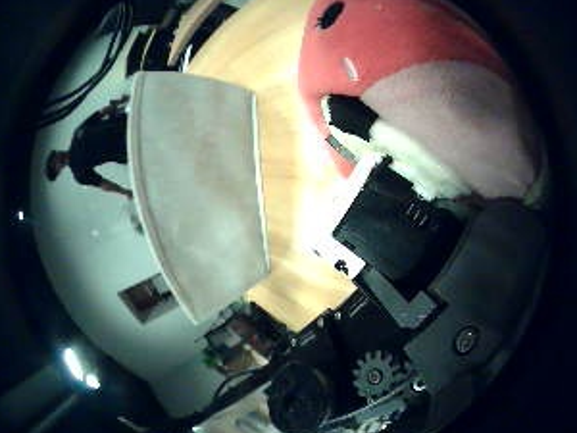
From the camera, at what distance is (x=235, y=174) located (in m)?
0.173

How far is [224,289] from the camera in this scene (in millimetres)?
191

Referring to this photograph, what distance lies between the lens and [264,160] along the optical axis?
0.193 m

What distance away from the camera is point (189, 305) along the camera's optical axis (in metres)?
0.146

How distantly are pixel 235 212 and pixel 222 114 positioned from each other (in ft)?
0.410

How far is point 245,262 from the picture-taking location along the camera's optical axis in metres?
0.216

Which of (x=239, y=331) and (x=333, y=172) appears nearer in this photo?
(x=333, y=172)

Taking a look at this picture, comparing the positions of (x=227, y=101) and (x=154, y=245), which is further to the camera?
(x=227, y=101)

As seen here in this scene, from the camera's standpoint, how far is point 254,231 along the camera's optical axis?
0.221 metres

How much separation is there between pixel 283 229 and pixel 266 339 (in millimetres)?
2462

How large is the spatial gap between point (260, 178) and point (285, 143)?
0.065 m

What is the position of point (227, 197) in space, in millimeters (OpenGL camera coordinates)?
(-75, 23, -171)

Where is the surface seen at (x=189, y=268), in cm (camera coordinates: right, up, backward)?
(-11.5, -6.2, -14.4)

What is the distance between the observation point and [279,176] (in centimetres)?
18.6

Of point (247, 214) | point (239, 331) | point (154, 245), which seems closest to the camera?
point (154, 245)

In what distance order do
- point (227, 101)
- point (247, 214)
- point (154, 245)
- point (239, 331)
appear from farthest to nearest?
point (239, 331) → point (247, 214) → point (227, 101) → point (154, 245)

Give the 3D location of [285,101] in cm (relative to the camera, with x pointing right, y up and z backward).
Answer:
(-0.3, 13.7, -14.2)

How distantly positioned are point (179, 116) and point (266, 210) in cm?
16.9

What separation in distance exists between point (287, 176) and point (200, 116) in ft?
0.406

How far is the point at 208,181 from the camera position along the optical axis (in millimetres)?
146

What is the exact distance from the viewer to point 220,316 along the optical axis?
312.3 centimetres

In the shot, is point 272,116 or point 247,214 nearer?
point 272,116

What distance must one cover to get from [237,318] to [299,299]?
240.9 cm
